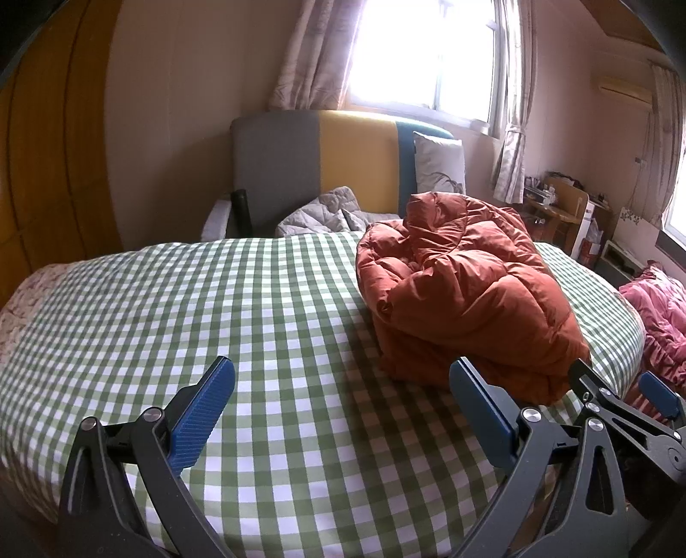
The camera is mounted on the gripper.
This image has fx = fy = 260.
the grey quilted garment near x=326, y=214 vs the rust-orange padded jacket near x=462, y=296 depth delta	81 cm
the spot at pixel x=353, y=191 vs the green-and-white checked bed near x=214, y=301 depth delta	79 cm
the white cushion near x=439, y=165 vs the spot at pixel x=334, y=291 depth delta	71 cm
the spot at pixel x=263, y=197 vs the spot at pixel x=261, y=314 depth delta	69 cm
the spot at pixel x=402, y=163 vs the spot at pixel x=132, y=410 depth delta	98 cm
